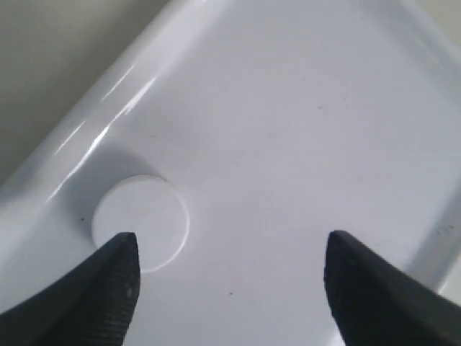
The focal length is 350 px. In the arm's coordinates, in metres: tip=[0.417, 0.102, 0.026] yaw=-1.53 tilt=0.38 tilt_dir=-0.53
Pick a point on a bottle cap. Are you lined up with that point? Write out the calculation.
Bottle cap: pixel (140, 224)
Spot straight below the gripper: (210, 227)
Error right in the image ≈ -0.031 m
Error up in the image ≈ 0.003 m
Image right, in the arm's axes = (cos(yaw), sin(yaw)) = (cos(-1.53), sin(-1.53)) = (0.041, -0.999)
Image up, in the arm's axes = (-sin(yaw), cos(yaw)) = (0.999, 0.041)
Move = error right × image right + error up × image up = -0.031 × (0.041, -0.999) + 0.003 × (0.999, 0.041) = (0.002, 0.031) m
Goal = tip + move = (0.417, 0.102) + (0.002, 0.031) = (0.419, 0.133) m
Distance to move = √(0.002² + 0.031²) = 0.031 m
Lined up (within 0.02 m)? 0.031 ≥ 0.02, so no
